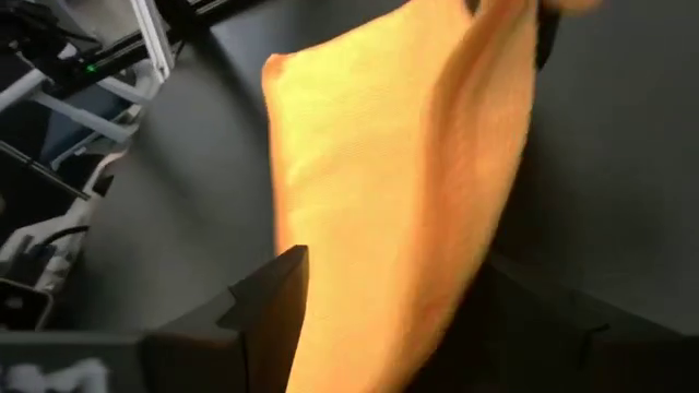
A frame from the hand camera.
Looking at this photo, what's the depth of pixel (170, 23)? 19.1 in
Distance to pixel (78, 146) exceeds distance to pixel (288, 16) by how much? 41.4 in
Estimate the camera's range to pixel (568, 64). 8.0 in
